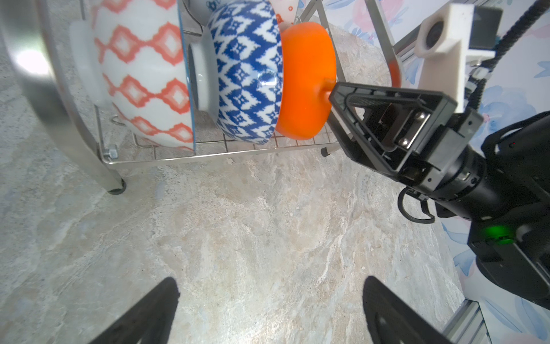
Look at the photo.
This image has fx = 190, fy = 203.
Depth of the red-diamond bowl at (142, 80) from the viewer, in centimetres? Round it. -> The depth is 10cm.
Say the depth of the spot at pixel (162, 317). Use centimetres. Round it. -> It's 8cm away.
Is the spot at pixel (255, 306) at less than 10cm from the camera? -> No
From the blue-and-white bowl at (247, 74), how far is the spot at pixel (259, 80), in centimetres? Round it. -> 1cm or so.
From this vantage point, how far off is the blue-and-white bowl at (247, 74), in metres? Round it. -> Looks like 0.13m.
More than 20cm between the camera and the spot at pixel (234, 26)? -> No
